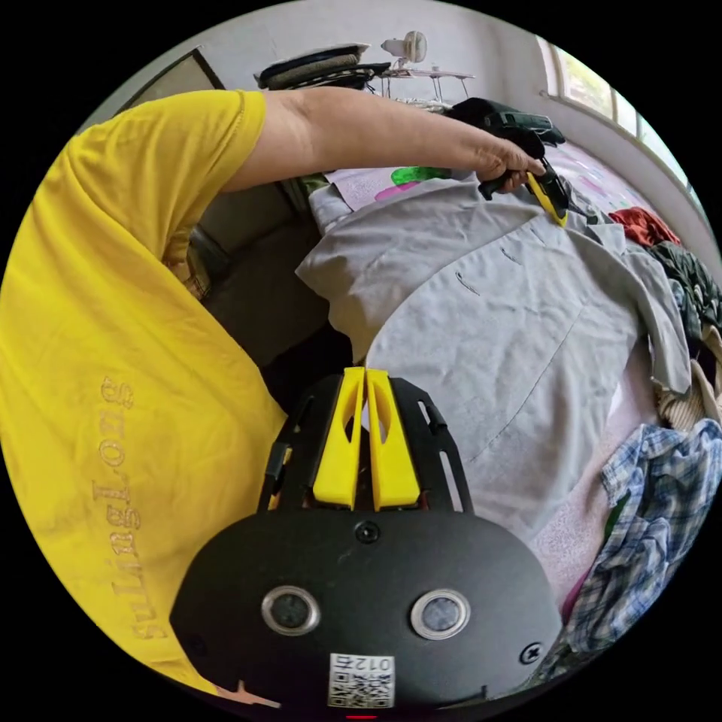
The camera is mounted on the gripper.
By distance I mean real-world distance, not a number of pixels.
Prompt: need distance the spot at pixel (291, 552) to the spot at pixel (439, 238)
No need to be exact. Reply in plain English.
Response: Close to 13 inches.

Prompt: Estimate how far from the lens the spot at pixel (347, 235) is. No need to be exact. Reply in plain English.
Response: I'd say 11 inches.

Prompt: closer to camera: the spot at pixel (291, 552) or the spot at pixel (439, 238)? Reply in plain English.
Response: It looks like the spot at pixel (291, 552) is nearer.

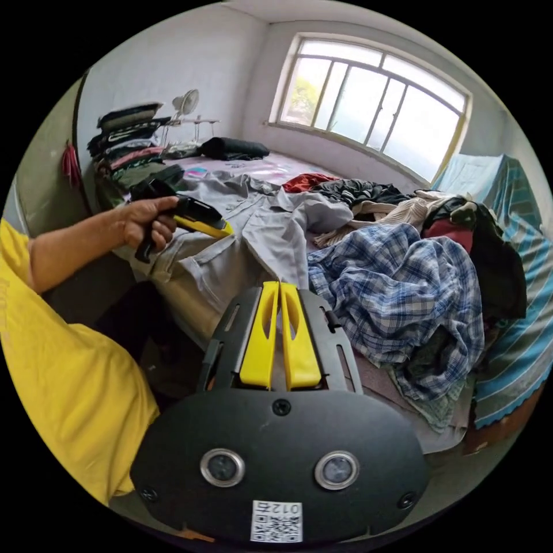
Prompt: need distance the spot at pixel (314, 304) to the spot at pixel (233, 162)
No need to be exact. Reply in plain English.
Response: Close to 53 inches.

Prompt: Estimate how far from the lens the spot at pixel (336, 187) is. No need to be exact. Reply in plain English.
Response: I'd say 28 inches.

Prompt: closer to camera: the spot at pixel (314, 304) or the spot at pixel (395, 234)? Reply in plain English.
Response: It looks like the spot at pixel (314, 304) is nearer.

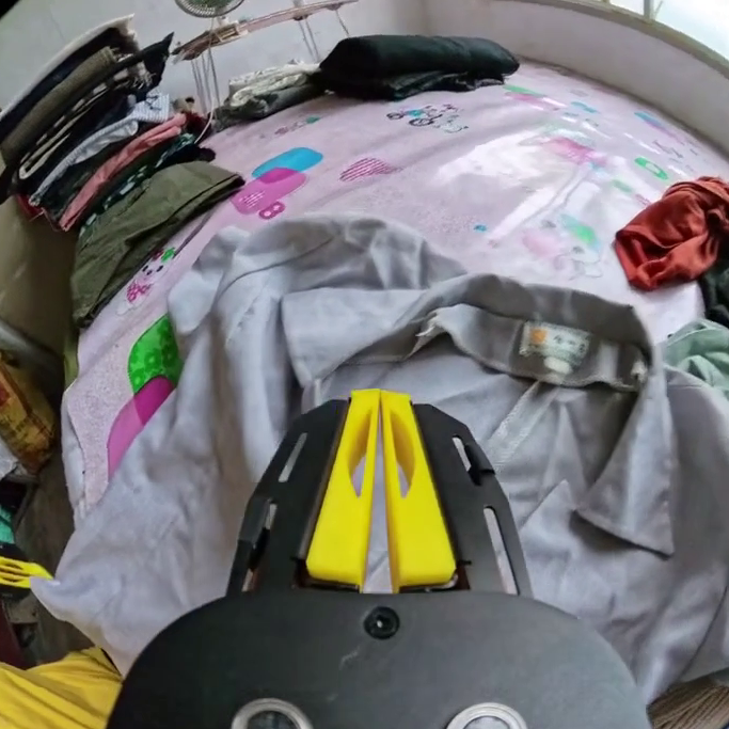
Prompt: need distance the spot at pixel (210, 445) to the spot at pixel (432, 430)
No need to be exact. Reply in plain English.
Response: Close to 8 inches.

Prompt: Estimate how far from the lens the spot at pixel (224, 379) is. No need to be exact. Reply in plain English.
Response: I'd say 8 inches.

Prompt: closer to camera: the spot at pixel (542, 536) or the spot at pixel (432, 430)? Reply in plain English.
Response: It looks like the spot at pixel (432, 430) is nearer.

